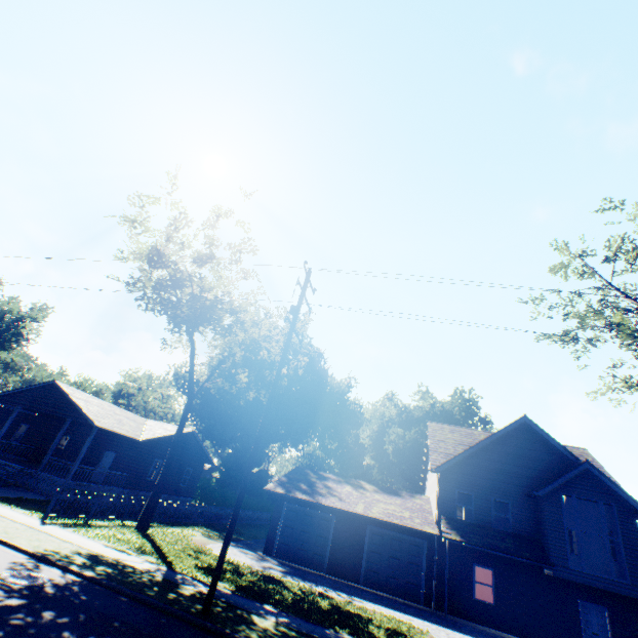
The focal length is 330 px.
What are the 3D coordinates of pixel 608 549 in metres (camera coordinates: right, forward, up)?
(14.71, 16.80, -11.76)

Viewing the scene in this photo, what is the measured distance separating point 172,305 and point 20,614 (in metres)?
16.0

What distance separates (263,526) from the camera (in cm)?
3595

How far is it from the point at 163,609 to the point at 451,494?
17107 mm

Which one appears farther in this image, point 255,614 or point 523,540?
point 523,540

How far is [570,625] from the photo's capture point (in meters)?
16.5

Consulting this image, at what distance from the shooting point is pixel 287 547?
67.4 feet

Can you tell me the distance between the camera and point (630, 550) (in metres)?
16.6

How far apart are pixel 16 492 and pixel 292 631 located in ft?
63.2

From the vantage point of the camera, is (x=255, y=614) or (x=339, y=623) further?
(x=339, y=623)

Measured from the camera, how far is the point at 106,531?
15.5 m

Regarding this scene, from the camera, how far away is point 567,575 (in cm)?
1659

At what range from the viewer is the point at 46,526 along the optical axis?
43.8ft

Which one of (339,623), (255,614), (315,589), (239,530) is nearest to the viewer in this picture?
(255,614)

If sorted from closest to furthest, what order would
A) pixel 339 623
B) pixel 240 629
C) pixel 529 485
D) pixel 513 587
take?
pixel 240 629
pixel 339 623
pixel 513 587
pixel 529 485

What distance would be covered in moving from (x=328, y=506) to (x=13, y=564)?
1498 cm

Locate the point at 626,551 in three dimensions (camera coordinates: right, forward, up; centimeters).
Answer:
(1544, 1664, -1175)

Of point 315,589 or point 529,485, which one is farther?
point 529,485

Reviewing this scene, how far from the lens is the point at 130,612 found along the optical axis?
8242 mm

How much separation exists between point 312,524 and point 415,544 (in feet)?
20.7

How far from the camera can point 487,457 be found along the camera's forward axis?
20.9 meters

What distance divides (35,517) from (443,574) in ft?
67.2

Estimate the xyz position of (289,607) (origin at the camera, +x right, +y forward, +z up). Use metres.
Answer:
(-1.04, 11.60, -10.20)
